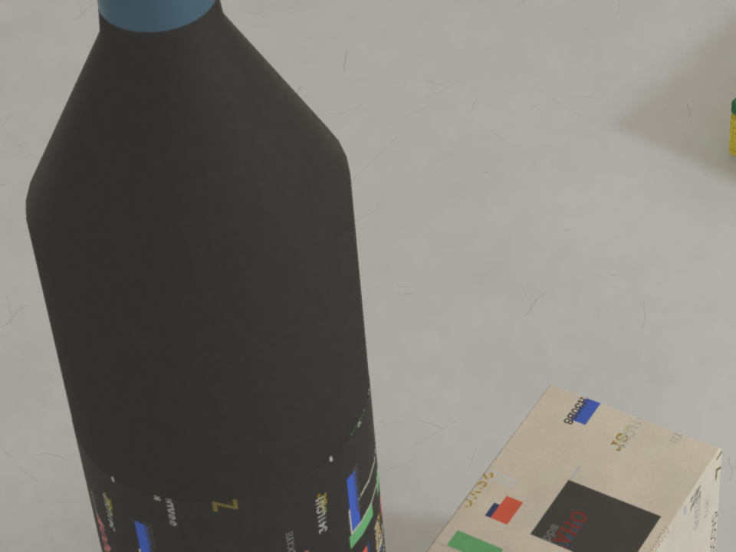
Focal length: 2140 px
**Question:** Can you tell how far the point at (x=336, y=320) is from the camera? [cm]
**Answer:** 58.1 cm.

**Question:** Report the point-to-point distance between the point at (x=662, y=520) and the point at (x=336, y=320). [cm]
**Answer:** 15.9 cm.

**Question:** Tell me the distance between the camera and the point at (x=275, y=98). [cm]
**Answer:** 55.2 cm.

